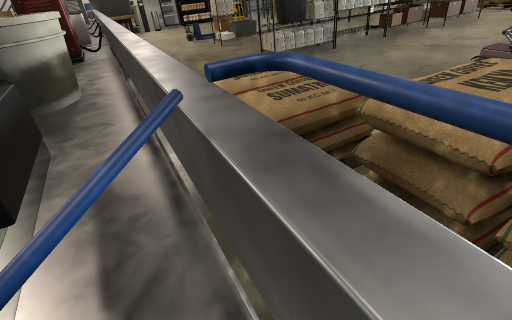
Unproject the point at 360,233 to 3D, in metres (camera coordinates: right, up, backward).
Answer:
(0.038, -0.027, -0.105)

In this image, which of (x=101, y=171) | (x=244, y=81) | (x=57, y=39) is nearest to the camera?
(x=101, y=171)

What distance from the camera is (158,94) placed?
333 mm

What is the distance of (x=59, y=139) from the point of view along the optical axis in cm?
53.0

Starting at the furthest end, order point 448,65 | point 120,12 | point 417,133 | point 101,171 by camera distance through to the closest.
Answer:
point 120,12
point 448,65
point 417,133
point 101,171

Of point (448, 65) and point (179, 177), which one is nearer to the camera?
point (179, 177)

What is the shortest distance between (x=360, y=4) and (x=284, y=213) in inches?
233.22

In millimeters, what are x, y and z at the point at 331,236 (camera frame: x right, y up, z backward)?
(28, -28, -105)

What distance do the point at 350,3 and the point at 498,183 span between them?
16.254 feet

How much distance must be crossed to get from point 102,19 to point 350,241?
5.881 ft

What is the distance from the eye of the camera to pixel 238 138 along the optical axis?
0.588 ft

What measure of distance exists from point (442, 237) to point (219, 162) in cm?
11.8

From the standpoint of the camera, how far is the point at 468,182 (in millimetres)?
917

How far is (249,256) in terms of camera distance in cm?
18.3

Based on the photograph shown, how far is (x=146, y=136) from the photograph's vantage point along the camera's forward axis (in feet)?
0.558

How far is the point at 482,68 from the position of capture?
1.212m

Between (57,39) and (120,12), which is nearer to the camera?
(57,39)

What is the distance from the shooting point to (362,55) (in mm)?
4518

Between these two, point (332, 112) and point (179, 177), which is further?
point (332, 112)

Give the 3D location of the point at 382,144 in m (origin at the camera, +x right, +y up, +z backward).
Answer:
(0.525, 0.064, -1.179)

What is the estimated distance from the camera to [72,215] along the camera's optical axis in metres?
0.131

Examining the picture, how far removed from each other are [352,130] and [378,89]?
176.7cm

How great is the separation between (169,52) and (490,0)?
325.67 inches
